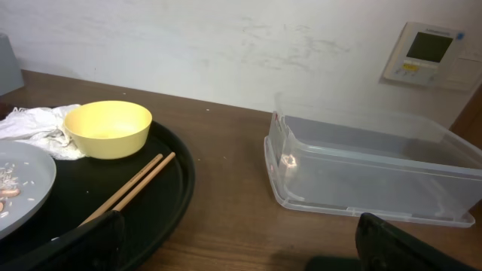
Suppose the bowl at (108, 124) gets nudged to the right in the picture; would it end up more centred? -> yes
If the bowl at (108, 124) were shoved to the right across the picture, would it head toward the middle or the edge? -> the middle
